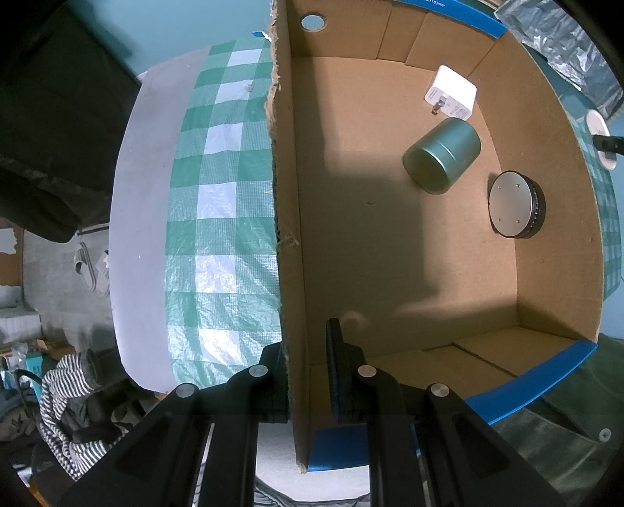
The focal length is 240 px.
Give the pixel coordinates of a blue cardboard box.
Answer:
[289,234]

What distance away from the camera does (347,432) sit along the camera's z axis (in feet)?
0.297

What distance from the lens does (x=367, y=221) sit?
0.178 meters

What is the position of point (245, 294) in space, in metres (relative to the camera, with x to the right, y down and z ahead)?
(-0.050, 0.025, 0.176)

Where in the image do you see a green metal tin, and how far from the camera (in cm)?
(443, 156), 13.6 cm

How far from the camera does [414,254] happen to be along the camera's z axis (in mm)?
177

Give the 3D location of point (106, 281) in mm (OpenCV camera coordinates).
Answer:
(-769, 72, 657)

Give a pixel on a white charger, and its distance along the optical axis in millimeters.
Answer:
(452, 91), 155 millimeters

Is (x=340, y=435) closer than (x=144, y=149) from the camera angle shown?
Yes

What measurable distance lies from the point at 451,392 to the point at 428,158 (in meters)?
0.145

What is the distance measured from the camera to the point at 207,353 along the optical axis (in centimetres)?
17.4

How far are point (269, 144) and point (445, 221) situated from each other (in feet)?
0.530

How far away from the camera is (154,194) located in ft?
0.586

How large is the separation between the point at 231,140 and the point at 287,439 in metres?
0.270

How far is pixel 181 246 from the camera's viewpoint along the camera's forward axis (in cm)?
17.7

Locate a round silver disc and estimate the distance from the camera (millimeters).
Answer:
(513, 205), 146 millimeters

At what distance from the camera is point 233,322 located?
17.5cm

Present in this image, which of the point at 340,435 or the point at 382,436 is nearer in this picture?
the point at 382,436

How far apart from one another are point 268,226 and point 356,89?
0.512 ft

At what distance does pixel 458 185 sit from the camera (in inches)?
7.06
